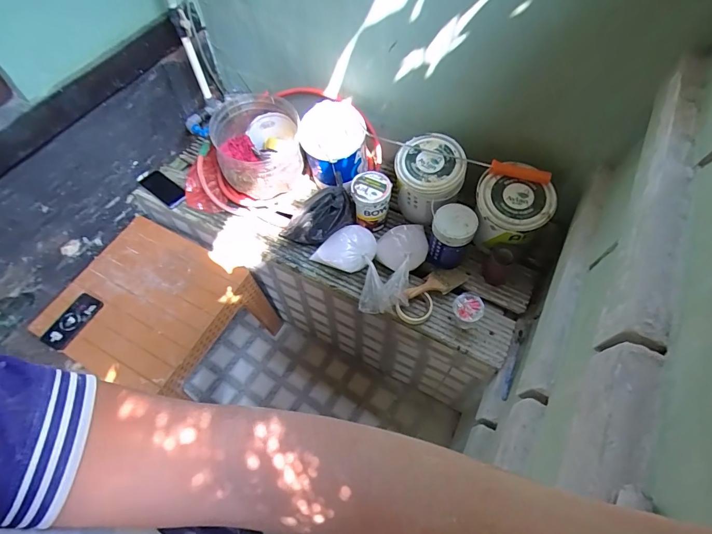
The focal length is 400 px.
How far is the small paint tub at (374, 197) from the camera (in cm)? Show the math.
Opposite edges: (371, 171), (371, 230)
Actual size ~ 16.9 cm
Apparent size = 230 - 171 = 59 px
Distance = focal length * actual size / apparent size = 400 * 16.9 / 59 = 114.6 cm
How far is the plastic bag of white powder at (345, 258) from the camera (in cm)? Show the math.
Opposite edges: (319, 246), (383, 311)
Actual size ~ 24.3 cm
Apparent size = sqrt((383 - 319)**2 + (311 - 246)**2) = 91 px
Distance = focal length * actual size / apparent size = 400 * 24.3 / 91 = 106.8 cm
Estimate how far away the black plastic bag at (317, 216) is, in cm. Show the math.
Opposite edges: (281, 237), (349, 194)
Actual size ~ 22.4 cm
Apparent size = sqrt((349 - 281)**2 + (237 - 194)**2) = 80 px
Distance = focal length * actual size / apparent size = 400 * 22.4 / 80 = 112.0 cm
